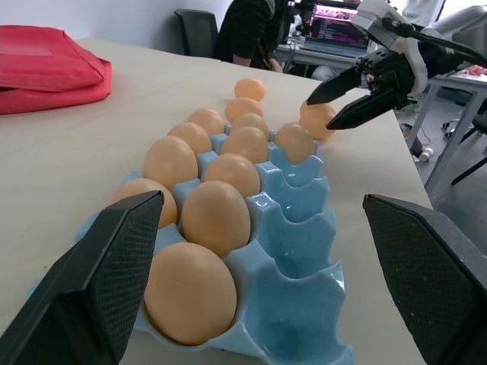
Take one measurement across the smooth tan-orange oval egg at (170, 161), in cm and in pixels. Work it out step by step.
Real size: about 3.4 cm
Opposite edges: (143, 176), (191, 151)
Size in pixels = sqrt((191 - 143)^2 + (176 - 151)^2) = 54 px
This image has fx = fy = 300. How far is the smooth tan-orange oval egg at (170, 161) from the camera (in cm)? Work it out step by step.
Distance from the camera = focal length * real size / size in pixels = 300 * 3.4 / 54 = 18.9 cm
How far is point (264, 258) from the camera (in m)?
0.132
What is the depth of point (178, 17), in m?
0.984
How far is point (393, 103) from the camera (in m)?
0.278
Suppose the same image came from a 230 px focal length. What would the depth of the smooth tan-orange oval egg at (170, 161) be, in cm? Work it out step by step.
Distance from the camera = focal length * real size / size in pixels = 230 * 3.4 / 54 = 14.5 cm
